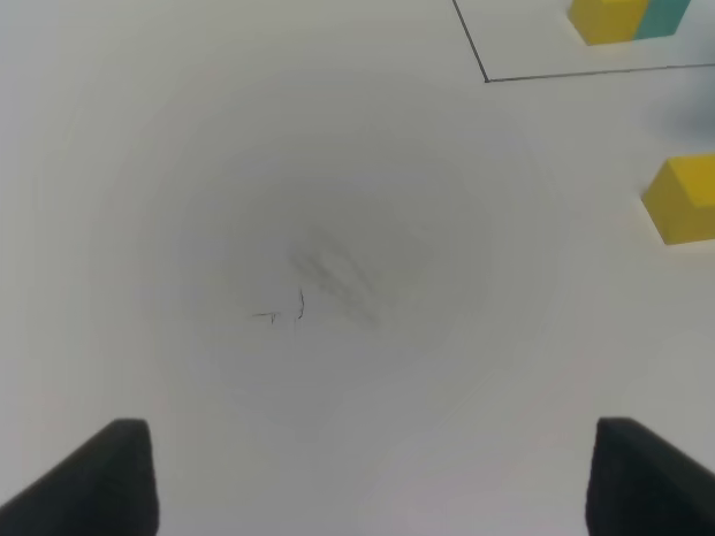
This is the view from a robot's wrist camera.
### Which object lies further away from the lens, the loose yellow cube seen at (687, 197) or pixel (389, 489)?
The loose yellow cube seen at (687, 197)

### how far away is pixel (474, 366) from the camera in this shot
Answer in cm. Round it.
Approximately 38 cm

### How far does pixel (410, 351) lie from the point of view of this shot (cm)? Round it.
Approximately 39 cm

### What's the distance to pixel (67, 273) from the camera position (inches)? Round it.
Approximately 16 in

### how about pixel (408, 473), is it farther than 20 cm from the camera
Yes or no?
Yes

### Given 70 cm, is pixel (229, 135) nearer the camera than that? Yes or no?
Yes

